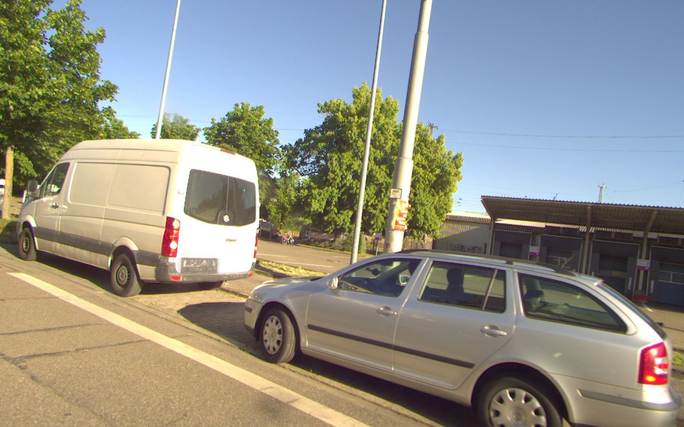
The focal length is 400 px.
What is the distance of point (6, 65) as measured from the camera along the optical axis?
9.92 m

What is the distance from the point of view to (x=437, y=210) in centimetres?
3436

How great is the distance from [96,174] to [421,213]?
1094 inches

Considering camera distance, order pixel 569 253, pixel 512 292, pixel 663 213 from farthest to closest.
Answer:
pixel 569 253 → pixel 663 213 → pixel 512 292

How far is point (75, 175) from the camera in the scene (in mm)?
7705

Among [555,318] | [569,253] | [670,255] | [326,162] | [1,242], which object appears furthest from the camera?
[326,162]

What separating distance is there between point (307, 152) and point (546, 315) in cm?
3384

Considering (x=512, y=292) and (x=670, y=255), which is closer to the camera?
(x=512, y=292)

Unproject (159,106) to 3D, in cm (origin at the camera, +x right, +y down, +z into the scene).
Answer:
(-567, -320, 1250)

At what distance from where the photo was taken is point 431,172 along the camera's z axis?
36.1 meters

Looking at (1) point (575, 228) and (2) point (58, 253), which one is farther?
(1) point (575, 228)

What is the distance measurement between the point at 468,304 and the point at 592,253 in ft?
82.2

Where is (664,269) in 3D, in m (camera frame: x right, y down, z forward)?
(19.64, 3.28, 23.95)

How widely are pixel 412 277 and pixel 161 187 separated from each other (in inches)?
171

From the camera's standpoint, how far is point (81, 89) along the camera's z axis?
448 inches

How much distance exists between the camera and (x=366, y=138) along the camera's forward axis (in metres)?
9.44

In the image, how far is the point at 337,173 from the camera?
30.3 m

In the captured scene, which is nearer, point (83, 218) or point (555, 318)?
point (555, 318)

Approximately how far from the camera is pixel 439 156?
34.5 metres

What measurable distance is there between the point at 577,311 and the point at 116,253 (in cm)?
689

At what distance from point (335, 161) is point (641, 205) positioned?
783 inches

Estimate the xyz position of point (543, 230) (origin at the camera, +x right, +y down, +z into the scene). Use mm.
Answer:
(14028, 1132, 27566)

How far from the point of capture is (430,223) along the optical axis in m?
32.7
